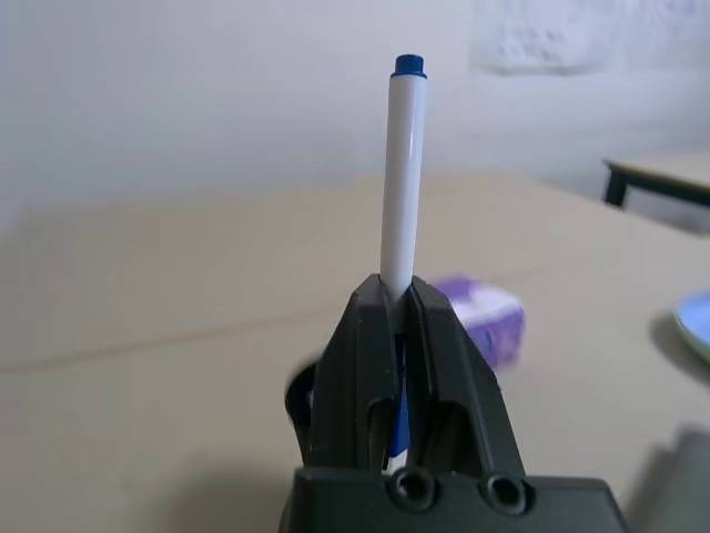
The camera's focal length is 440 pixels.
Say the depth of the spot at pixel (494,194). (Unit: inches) It's roughly 35.7 inches from the lens.
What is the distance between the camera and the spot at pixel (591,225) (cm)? The depth is 75.3 centimetres.
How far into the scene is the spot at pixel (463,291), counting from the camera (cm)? The camera is 42.8 centimetres from the spot at pixel (463,291).
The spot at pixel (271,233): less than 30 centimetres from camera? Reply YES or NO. NO
